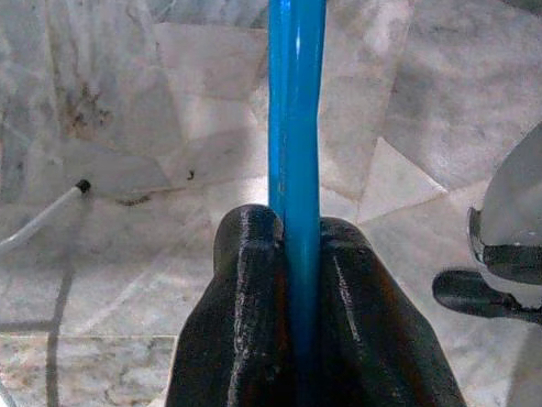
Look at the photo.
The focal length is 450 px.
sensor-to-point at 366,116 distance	0.888 m.
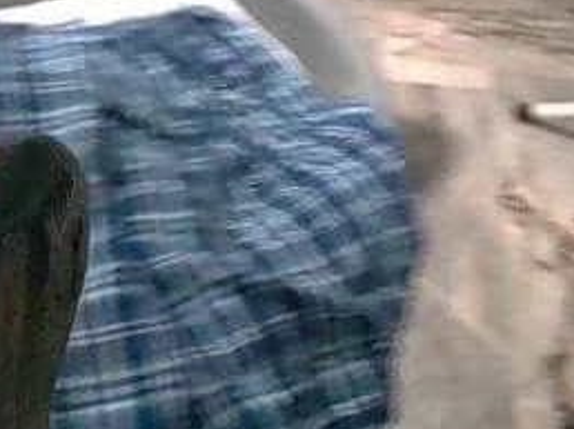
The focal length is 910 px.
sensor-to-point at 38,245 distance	0.084 m.
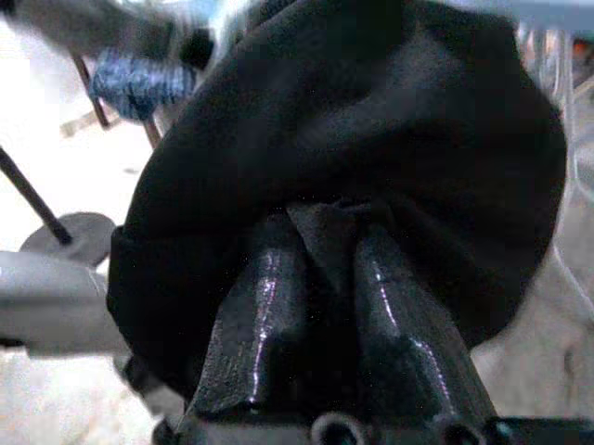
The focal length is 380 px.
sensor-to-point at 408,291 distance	0.064 m.
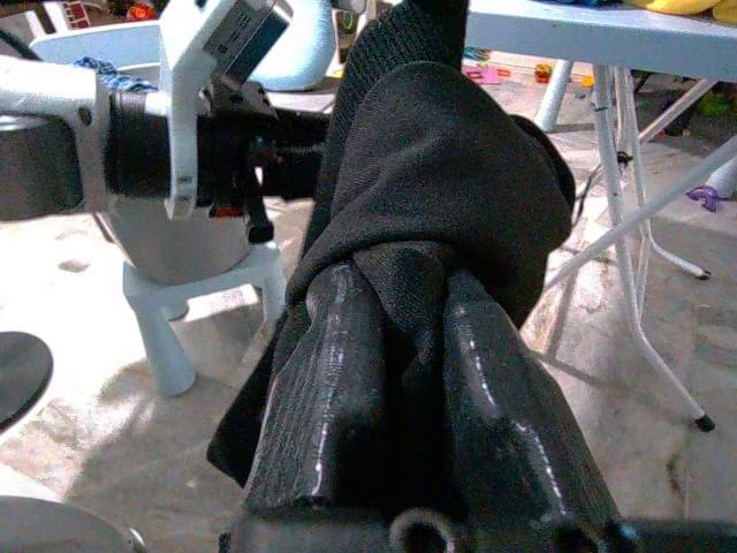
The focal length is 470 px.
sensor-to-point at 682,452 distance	0.888 m.
